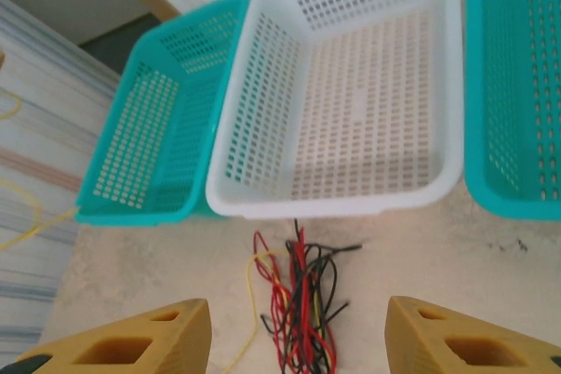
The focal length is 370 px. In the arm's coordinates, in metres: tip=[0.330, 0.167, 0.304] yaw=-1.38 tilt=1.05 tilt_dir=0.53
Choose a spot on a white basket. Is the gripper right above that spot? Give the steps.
White basket: at (341, 123)
Where the gripper would land: (467, 359)
Offset right in the image ≈ -0.095 m
Offset up in the image ≈ 0.275 m
Image right, in the arm's axes = (cos(yaw), sin(yaw)) = (cos(-1.38), sin(-1.38)) = (0.190, -0.982)
Image up, in the arm's axes = (-sin(yaw), cos(yaw)) = (0.982, 0.190)
Move = offset right * image right + offset up * image up = -0.095 * (0.190, -0.982) + 0.275 * (0.982, 0.190) = (0.252, 0.146) m
New position = tip + move = (0.330, 0.167) + (0.252, 0.146) = (0.582, 0.313) m
Length of the move = sqrt(0.252^2 + 0.146^2) = 0.291 m
Lined up (within 0.02 m)? 0.291 >= 0.02, so no
